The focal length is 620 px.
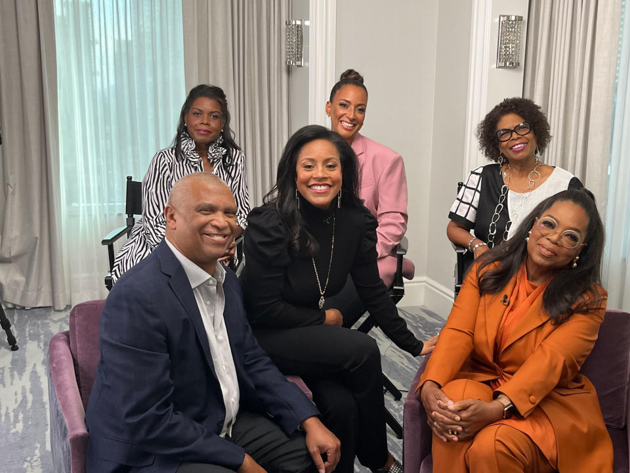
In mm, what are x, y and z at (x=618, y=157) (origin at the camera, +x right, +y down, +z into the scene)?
(1540, -398, 3170)

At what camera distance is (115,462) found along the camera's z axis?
1460 mm

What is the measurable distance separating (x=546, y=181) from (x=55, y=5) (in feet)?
10.3

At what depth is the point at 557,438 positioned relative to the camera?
5.67 feet

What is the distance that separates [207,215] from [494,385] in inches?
40.7

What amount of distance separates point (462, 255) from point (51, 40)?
9.34 feet

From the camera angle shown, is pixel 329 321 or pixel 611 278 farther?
pixel 611 278

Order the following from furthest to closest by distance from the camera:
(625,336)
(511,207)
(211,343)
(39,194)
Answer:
(39,194)
(511,207)
(625,336)
(211,343)

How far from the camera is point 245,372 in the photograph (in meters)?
1.79

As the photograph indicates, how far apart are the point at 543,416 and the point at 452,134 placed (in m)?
2.53

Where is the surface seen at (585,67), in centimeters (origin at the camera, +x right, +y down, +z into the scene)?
(140, -87, 323)

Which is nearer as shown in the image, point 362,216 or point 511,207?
point 362,216

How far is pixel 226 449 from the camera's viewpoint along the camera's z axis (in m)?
1.55

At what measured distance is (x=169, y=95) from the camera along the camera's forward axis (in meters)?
4.22

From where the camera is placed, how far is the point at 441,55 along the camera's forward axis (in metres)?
4.11

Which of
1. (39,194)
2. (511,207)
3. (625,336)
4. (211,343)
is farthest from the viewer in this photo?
(39,194)

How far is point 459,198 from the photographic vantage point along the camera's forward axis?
3027 mm

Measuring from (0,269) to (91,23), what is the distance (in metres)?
1.72

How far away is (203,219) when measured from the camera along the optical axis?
1.65m

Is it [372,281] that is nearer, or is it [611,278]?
[372,281]

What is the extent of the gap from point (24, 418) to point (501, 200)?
2.37 meters

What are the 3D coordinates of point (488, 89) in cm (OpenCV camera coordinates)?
(103, -87, 369)

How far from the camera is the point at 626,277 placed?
314 centimetres
